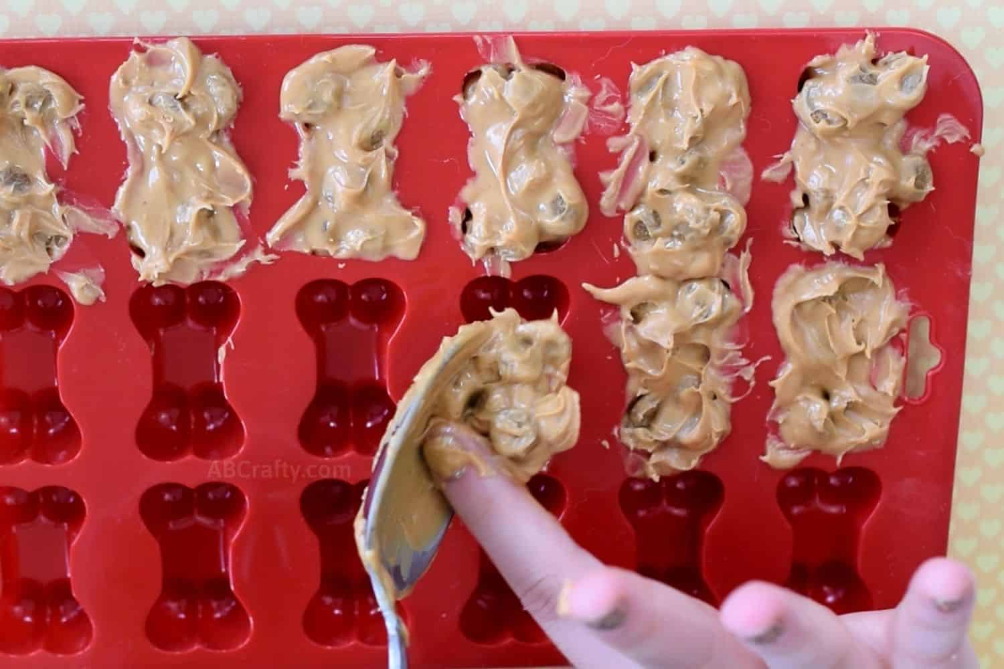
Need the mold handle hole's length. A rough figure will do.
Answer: Around 2 centimeters.
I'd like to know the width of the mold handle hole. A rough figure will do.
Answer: Around 1 centimeter.
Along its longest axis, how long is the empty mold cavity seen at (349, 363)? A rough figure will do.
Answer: Around 4 centimeters.
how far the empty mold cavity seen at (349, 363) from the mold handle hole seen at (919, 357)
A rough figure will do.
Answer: Around 15 centimeters.
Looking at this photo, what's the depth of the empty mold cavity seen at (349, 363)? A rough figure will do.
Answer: Around 36 centimeters.
